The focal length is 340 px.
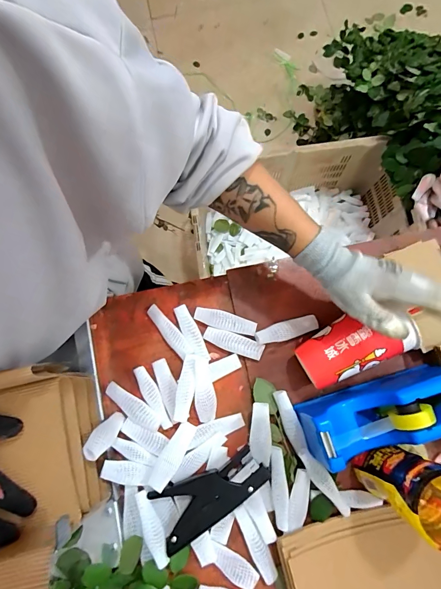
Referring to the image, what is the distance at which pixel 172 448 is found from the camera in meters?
0.458

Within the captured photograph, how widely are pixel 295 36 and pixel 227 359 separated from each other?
179.6 centimetres

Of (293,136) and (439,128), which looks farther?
(293,136)

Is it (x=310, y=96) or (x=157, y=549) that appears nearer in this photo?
(x=157, y=549)

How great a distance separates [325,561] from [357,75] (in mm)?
1306

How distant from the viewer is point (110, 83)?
0.623ft

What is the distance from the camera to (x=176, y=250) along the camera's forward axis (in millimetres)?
1438

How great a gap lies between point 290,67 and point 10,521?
1859mm

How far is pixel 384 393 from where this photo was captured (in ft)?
1.291

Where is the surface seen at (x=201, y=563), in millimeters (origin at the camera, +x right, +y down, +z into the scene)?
(-24, 335, 424)

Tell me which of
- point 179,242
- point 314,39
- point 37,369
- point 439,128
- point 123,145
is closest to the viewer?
point 123,145

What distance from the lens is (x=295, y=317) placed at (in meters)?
0.490

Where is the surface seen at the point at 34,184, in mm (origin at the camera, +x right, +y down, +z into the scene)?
(-110, -65, 201)

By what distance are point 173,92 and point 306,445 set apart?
16.33 inches

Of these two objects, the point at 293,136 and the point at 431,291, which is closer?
the point at 431,291

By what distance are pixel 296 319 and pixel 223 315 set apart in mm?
104

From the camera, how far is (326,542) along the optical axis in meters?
0.418

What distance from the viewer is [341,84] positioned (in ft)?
5.044

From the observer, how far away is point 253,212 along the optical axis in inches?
14.63

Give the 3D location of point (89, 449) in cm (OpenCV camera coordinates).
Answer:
(-15.0, 17.8, 39.1)

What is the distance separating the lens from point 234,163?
34.0 centimetres

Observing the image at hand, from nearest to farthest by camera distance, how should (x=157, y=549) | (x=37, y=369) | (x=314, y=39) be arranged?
(x=37, y=369) < (x=157, y=549) < (x=314, y=39)

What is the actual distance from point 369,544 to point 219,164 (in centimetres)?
47.6
